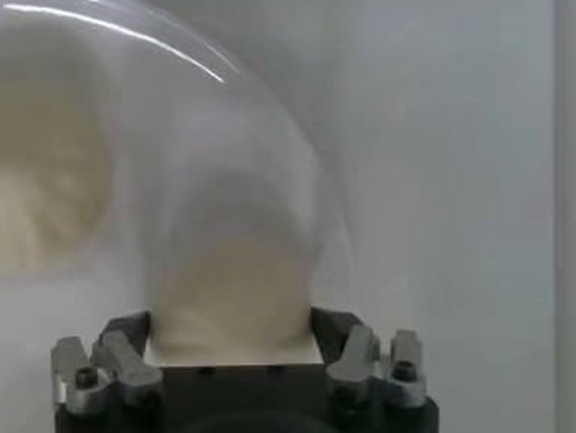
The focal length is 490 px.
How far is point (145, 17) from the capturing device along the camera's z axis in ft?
0.70

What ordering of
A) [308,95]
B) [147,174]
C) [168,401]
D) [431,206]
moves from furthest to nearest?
[431,206]
[308,95]
[147,174]
[168,401]

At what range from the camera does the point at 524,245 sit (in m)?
0.33

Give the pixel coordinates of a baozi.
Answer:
[231,270]

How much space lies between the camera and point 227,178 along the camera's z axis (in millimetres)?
250

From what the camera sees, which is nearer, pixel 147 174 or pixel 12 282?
pixel 12 282

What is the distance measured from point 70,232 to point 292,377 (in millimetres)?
116

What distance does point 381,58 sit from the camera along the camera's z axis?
0.29m

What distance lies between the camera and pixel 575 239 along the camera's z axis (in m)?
0.34

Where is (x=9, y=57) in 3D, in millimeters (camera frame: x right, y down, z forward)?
(-119, -68, 194)

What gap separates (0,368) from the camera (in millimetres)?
206

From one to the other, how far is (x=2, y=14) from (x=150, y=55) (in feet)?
0.21

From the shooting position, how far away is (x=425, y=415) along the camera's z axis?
15.3cm

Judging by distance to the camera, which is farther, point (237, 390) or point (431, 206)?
point (431, 206)

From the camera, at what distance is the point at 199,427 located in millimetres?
132

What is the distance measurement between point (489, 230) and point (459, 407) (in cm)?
11.1

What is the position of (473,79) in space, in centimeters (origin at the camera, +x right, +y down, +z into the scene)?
(11.1, -8.3, 31.4)
